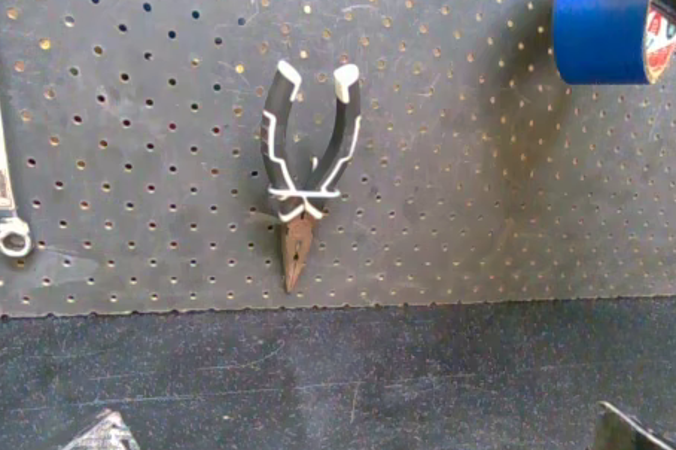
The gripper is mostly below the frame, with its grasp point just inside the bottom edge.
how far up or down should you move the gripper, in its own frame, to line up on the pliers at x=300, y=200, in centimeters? 3.1 cm down
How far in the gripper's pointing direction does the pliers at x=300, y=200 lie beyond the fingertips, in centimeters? 22.1 cm
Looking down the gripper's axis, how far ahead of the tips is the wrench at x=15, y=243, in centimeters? 18.3 cm
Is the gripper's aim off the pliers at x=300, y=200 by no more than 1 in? no
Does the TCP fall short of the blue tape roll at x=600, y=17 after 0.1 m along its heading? yes
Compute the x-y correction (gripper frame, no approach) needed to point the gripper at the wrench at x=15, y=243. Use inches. 8.5 in left, 1.9 in down
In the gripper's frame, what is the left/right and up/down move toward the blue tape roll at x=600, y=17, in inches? 5.1 in right, 3.0 in up
